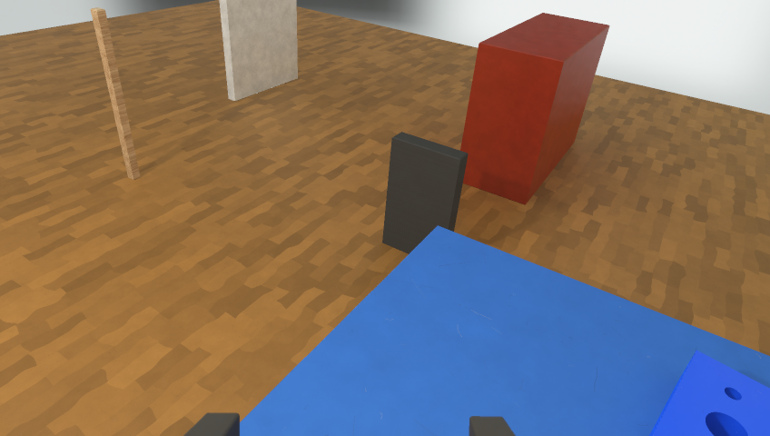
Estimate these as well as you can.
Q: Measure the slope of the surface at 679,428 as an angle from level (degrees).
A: About 0°.
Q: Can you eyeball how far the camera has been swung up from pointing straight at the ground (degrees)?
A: About 57°.
